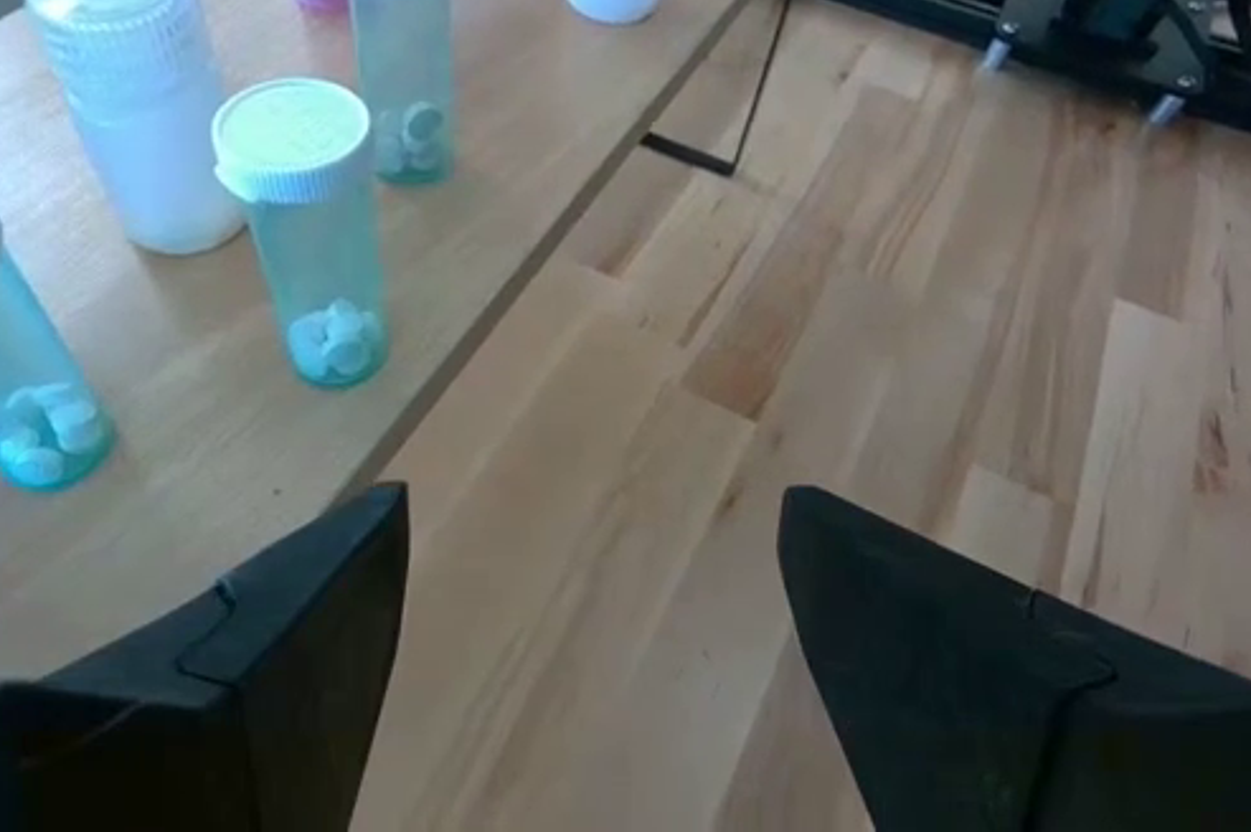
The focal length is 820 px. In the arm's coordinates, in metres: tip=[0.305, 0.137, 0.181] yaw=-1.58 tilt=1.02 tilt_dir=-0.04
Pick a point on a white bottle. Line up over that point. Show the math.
White bottle: at (135, 95)
Spot straight below the gripper: (542, 823)
Error right in the picture: about -0.089 m
Error up in the picture: about 0.092 m
Picture right, in the arm's axes = (cos(yaw), sin(yaw)) = (cos(-1.58), sin(-1.58)) = (-0.009, -1.000)
Picture up, in the arm's axes = (-sin(yaw), cos(yaw)) = (1.000, -0.009)
Move = error right * picture right + error up * picture up = -0.089 * (-0.009, -1.000) + 0.092 * (1.000, -0.009) = (0.093, 0.088) m
Target = tip + move = (0.305, 0.137) + (0.093, 0.088) = (0.398, 0.225) m
Length of the move = sqrt(0.093^2 + 0.088^2) = 0.128 m
Lined up before the move (within 0.02 m)? 0.128 >= 0.02, so no
